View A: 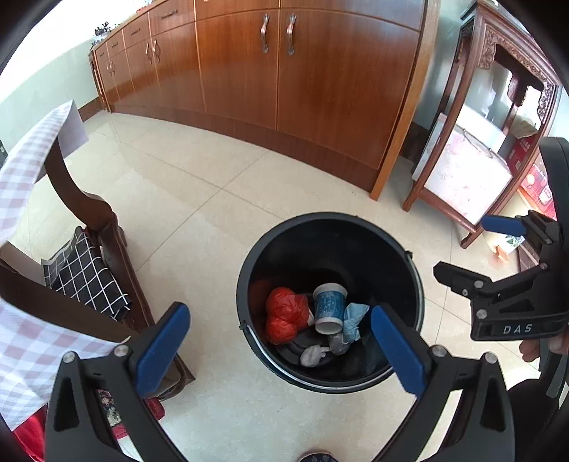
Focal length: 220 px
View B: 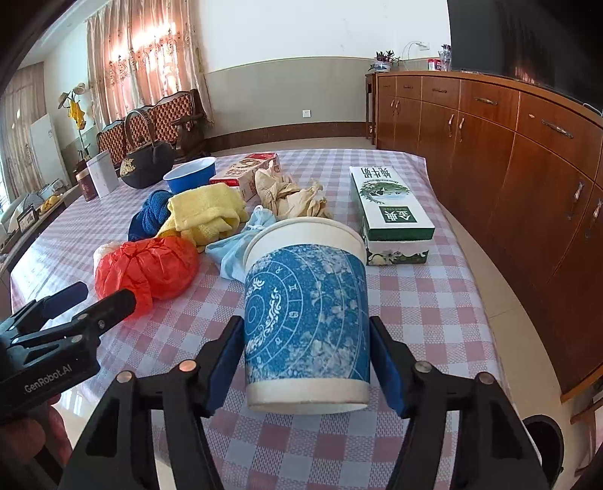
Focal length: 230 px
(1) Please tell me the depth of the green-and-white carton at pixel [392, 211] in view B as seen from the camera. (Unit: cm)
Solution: 17.2 cm
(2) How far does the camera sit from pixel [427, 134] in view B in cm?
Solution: 109.9 cm
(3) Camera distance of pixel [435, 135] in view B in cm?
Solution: 102.3 cm
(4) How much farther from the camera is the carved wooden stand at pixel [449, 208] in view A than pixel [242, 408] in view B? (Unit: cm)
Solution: 44.4 cm
